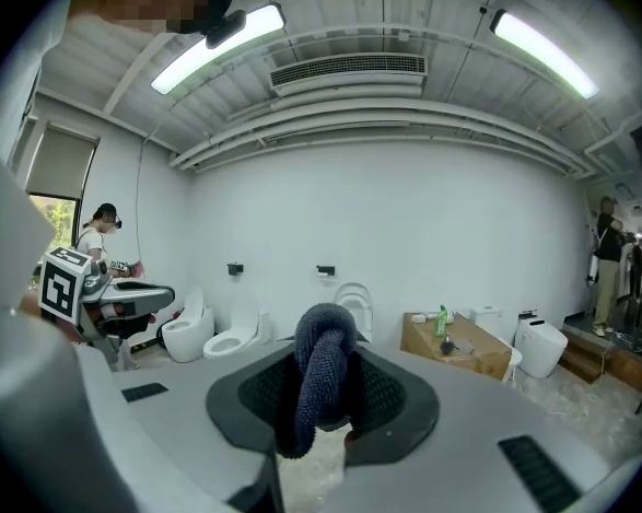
### Where along the depth axis is the spot at <304, 191>, counting from the camera in m?
1.71

### Where along the depth axis is the spot at <439, 306>, counting from the camera in m?
1.38

### Where along the depth axis is the spot at <464, 178>, counting from the camera in m?
1.30

### Where along the depth axis is the spot at <242, 221>, counting from the camera in m?
1.90

### Where along the depth axis is the spot at <223, 270>, counting from the camera in m?
1.97

